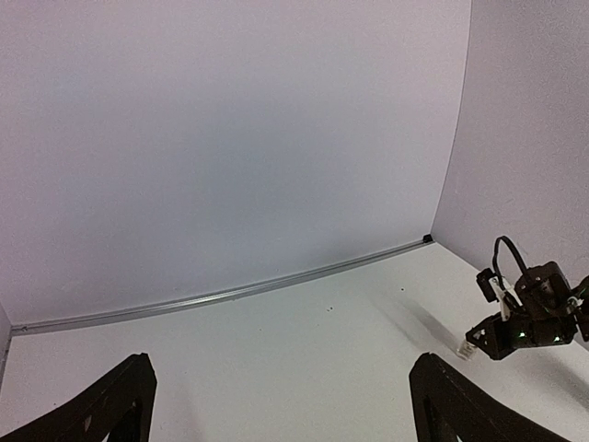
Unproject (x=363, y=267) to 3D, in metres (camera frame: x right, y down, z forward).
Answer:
(0.188, 0.129, 0.749)

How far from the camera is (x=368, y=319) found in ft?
1.910

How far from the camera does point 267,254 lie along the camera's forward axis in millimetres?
668

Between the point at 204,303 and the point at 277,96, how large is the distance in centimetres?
42.5

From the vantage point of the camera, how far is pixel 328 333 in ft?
1.793

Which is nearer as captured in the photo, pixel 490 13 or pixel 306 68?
pixel 306 68

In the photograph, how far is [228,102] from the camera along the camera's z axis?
49.3 cm

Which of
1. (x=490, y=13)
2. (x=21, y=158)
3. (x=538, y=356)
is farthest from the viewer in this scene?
(x=490, y=13)

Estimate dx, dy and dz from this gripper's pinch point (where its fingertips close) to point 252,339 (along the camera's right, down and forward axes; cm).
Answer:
(-6.0, 16.8, 43.0)

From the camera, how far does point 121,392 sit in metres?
0.071

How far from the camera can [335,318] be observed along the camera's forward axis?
23.05 inches

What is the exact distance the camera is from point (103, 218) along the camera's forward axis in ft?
1.559

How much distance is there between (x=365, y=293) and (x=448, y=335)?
0.204 meters

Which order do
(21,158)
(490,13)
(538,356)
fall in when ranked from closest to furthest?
(21,158) → (538,356) → (490,13)

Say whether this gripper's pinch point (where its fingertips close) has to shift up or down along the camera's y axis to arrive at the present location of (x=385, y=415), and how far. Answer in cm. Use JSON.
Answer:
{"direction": "down", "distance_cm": 24.7}

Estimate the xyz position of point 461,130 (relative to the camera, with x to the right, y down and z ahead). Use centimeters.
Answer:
(49.8, -24.1, 77.7)

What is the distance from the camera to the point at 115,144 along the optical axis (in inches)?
17.13

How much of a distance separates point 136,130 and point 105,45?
0.145 metres

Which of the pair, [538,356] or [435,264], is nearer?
[538,356]

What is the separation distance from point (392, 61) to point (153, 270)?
0.656 meters

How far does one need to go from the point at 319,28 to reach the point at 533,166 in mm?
592

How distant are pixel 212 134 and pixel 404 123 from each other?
45.2cm

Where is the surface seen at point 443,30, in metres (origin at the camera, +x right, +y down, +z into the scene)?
(0.389, -0.458, 0.621)

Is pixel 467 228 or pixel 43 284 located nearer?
pixel 43 284

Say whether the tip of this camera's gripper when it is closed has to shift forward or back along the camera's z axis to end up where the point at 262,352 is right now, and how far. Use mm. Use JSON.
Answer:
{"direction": "forward", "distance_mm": 405}

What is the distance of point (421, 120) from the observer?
0.709 metres

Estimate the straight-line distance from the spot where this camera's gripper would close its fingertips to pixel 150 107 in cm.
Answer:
46.0
